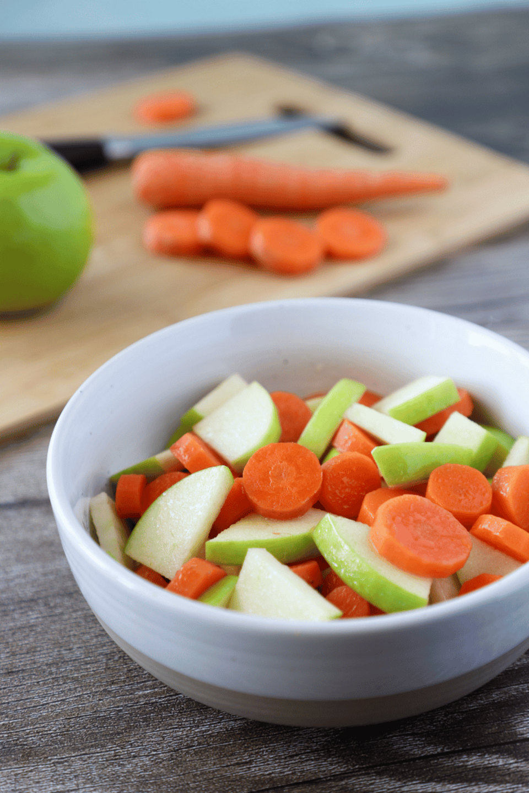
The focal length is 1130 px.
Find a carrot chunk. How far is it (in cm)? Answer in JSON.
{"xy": [420, 537], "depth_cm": 37.9}
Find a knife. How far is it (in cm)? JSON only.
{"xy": [185, 140], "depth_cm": 67.7}
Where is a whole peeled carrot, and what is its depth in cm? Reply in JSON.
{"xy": [263, 182], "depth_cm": 62.8}
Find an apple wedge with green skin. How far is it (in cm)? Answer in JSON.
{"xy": [265, 537], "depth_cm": 39.2}
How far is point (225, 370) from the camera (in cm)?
45.2
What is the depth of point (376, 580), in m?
0.37
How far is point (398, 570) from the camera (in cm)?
37.8
